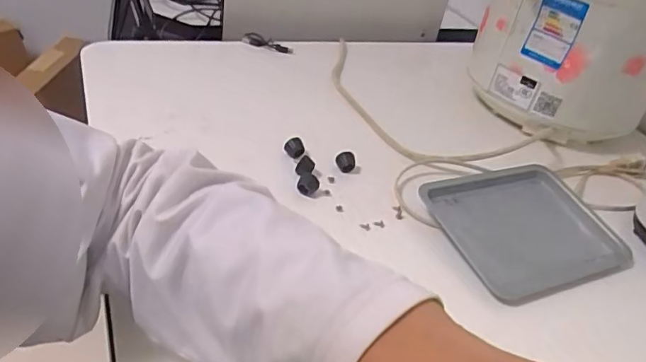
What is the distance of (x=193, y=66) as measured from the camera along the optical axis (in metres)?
0.694

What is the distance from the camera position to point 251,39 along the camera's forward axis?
0.724 m

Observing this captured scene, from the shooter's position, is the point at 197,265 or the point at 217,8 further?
the point at 217,8

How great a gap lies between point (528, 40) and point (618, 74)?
0.102 meters

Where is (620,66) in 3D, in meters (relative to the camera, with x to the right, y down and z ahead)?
(0.323, -0.125, 0.563)

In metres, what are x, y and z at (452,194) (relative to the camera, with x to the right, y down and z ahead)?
(0.122, 0.013, 0.486)

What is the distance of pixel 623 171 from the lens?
0.598m

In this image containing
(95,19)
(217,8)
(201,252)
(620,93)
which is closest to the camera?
(201,252)

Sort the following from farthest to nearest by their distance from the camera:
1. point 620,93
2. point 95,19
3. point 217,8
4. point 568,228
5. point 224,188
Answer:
1. point 95,19
2. point 217,8
3. point 620,93
4. point 568,228
5. point 224,188

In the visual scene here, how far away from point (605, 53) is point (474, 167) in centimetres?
19.4

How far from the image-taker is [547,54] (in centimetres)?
58.4

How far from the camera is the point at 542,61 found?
573 millimetres

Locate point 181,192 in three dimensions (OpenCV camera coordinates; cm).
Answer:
(-7.3, 0.6, 26.8)

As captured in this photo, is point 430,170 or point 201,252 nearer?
point 201,252

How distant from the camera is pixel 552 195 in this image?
20.43 inches

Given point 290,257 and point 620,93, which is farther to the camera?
point 620,93

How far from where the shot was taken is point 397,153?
55.1 cm

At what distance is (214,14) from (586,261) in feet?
1.973

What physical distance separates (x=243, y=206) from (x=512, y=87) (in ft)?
1.518

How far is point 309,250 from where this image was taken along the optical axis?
0.723ft

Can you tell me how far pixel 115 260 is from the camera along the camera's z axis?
272mm

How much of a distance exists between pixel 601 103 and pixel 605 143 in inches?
2.81

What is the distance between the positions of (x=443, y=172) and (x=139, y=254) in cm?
35.3
